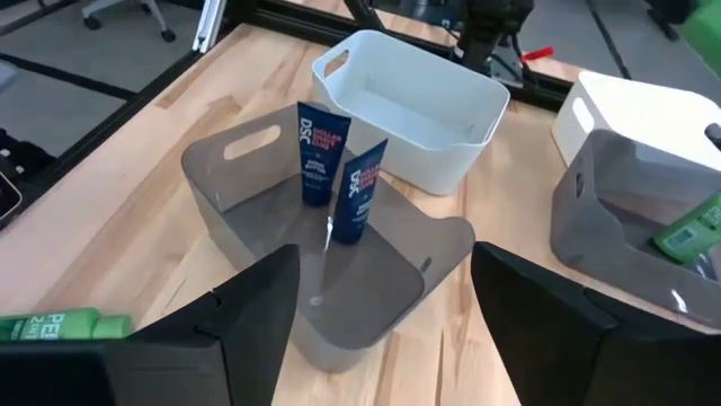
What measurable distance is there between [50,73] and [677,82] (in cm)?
389.5

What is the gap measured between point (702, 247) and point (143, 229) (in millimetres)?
530

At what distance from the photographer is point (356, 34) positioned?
433 millimetres

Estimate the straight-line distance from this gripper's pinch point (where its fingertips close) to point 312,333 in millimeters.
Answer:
120

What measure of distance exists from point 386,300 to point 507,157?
267mm

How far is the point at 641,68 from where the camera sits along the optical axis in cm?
272.1

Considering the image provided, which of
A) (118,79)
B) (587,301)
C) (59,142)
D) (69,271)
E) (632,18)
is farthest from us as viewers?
(632,18)

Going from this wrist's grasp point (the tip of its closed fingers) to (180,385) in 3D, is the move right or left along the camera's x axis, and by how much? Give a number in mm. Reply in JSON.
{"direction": "left", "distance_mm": 34}

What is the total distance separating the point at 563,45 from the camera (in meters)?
2.833

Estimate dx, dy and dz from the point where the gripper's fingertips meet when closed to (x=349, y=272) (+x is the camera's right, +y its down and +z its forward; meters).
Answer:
(-0.018, 0.044, 0.207)

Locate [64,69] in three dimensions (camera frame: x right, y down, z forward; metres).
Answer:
(-1.371, -0.608, 1.693)

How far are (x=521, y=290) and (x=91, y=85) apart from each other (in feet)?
6.835

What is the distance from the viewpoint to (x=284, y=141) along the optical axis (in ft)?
1.102

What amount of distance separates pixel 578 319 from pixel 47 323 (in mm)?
291

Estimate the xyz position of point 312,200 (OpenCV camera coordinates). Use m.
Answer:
(-0.043, 0.000, 0.348)

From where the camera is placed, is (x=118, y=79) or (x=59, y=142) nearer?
(x=59, y=142)

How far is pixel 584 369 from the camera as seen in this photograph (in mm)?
66

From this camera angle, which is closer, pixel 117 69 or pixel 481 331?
pixel 481 331

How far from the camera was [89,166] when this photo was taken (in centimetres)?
34.4

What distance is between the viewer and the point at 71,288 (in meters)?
0.269

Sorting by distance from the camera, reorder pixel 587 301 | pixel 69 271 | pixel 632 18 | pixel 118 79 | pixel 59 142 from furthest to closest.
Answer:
1. pixel 632 18
2. pixel 118 79
3. pixel 59 142
4. pixel 69 271
5. pixel 587 301

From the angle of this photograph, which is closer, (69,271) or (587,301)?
(587,301)

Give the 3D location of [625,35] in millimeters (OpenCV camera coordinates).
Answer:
(2312, -1417, 3132)

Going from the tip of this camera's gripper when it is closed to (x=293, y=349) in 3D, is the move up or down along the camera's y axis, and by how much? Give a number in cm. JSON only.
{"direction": "down", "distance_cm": 9.1}

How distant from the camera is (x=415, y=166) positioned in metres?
0.376

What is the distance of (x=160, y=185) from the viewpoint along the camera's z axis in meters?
0.344

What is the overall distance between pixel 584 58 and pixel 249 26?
116.71 inches
